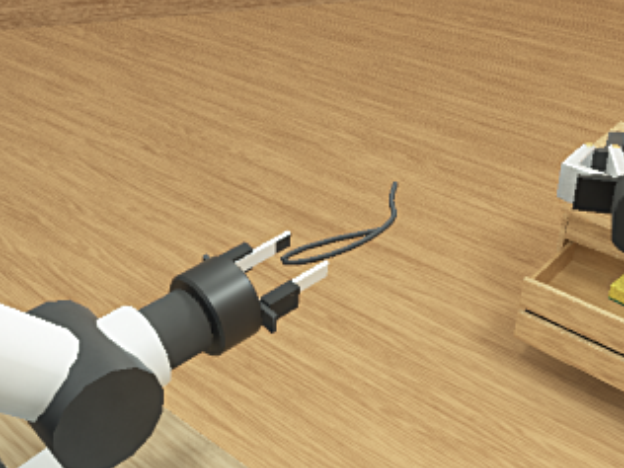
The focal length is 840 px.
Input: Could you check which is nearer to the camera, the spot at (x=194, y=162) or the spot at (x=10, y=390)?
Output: The spot at (x=10, y=390)
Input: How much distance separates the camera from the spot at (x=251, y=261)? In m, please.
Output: 0.83 m
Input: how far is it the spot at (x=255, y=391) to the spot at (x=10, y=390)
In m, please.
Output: 1.44 m
